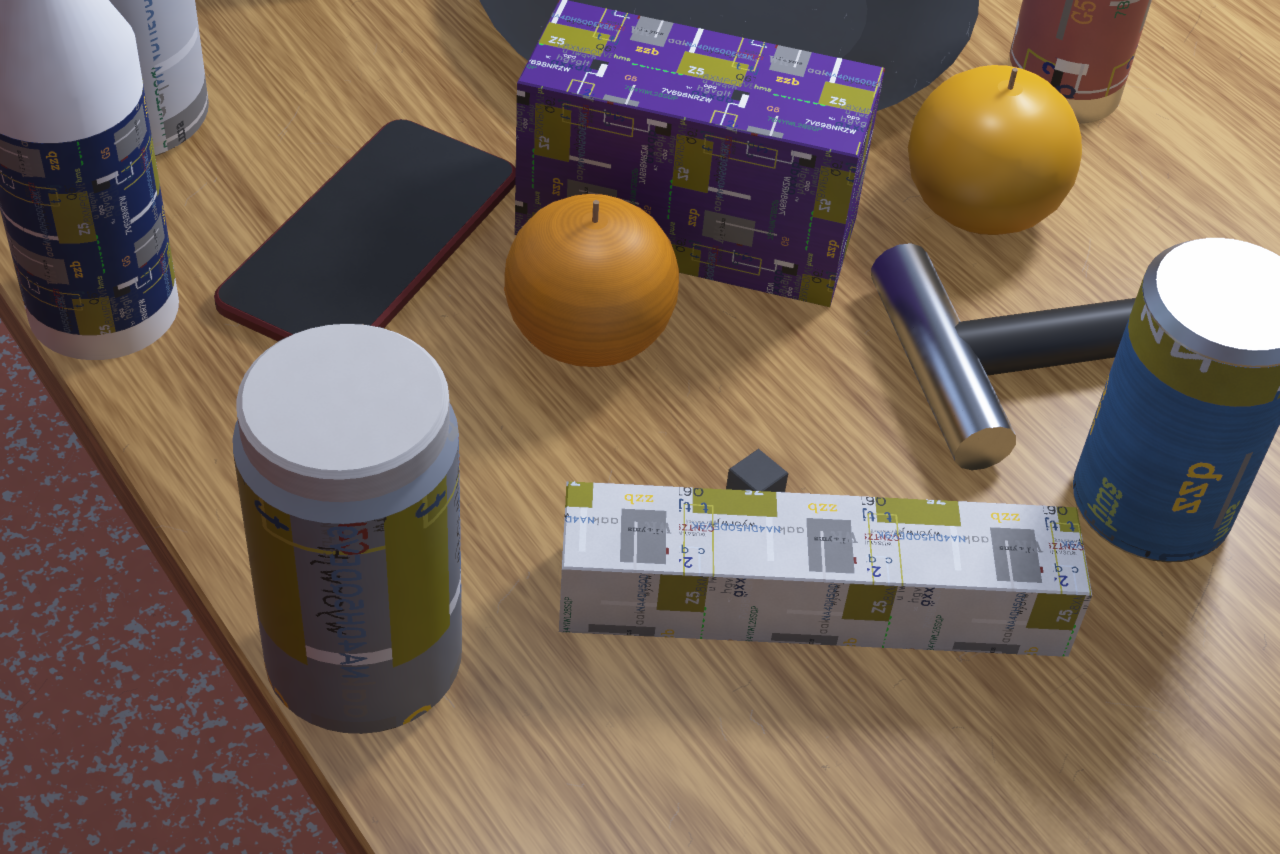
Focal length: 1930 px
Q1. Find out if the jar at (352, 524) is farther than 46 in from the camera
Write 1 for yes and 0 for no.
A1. 0

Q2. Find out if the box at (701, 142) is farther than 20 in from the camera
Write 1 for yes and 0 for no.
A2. 1

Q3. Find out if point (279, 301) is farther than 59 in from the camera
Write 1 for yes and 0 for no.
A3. 0

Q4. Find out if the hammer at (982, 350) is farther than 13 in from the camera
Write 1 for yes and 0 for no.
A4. 1

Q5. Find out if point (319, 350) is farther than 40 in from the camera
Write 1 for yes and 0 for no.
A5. 0

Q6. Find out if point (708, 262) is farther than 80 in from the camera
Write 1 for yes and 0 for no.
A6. 0

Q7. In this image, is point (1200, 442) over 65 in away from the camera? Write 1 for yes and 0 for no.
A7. 0

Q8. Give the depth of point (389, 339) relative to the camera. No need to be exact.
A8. 25 in

